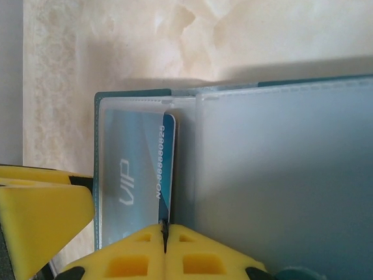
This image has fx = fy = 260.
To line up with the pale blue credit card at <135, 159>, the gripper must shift left.
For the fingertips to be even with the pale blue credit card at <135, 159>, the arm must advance 0.037 m.
